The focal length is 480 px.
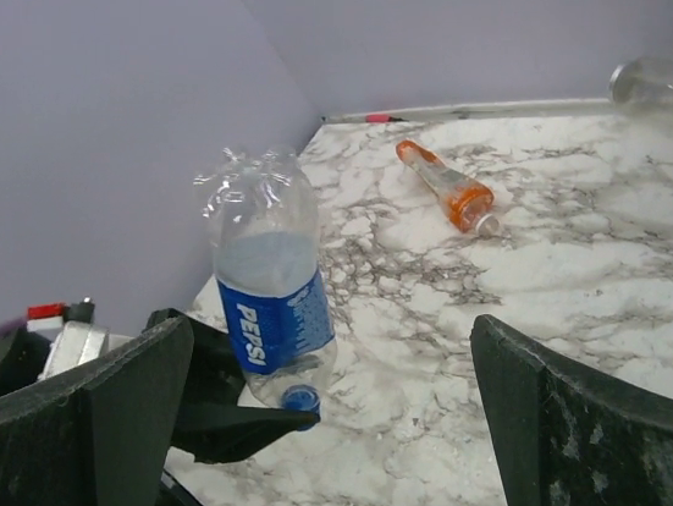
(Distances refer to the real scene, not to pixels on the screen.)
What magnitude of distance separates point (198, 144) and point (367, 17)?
0.38 m

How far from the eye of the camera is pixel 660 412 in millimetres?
69

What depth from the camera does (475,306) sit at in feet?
1.89

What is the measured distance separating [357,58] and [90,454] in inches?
35.49

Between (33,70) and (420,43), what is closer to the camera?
(33,70)

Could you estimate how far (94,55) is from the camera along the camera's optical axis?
757 millimetres

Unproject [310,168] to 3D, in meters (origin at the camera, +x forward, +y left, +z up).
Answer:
(0.966, 0.051, 0.170)

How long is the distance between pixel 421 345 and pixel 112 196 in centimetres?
56.5

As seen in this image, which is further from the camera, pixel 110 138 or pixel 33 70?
pixel 110 138

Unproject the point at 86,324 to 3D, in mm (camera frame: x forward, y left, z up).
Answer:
(283, 148, -42)

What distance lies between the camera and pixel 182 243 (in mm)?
903

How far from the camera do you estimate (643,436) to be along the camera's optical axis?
0.06 metres

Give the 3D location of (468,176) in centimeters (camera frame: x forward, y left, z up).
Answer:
(72.2, -20.0, 11.5)

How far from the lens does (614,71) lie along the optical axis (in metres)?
0.62

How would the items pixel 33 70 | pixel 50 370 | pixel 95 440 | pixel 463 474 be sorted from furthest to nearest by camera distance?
pixel 33 70 → pixel 463 474 → pixel 50 370 → pixel 95 440

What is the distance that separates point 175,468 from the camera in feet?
2.17

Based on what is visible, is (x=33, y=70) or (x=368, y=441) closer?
(x=368, y=441)

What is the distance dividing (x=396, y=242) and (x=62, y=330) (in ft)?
1.66

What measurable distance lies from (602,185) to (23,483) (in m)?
0.66

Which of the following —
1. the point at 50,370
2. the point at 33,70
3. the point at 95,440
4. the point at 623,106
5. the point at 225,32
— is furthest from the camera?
the point at 225,32

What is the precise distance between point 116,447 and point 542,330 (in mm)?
498

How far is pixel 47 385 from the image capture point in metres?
0.09

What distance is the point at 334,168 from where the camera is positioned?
0.92 meters
